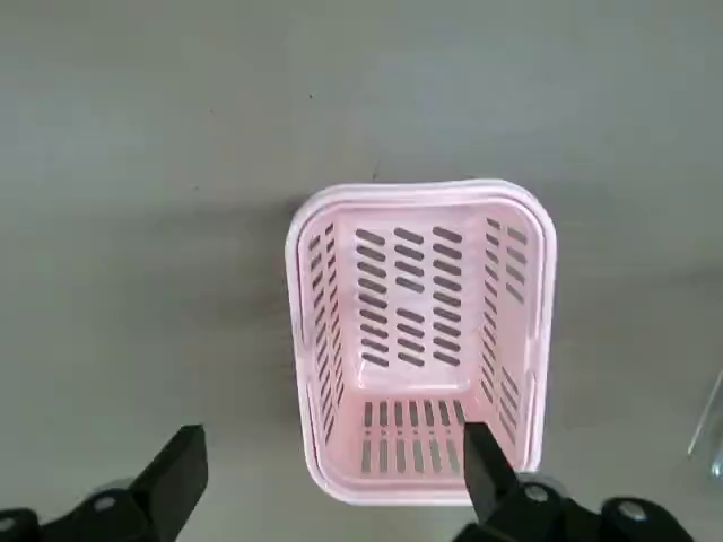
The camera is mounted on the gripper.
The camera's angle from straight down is 15°.
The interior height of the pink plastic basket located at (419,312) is 150 millimetres.
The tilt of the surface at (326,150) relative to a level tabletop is 0°.
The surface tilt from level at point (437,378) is 1°.
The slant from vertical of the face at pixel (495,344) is 4°.
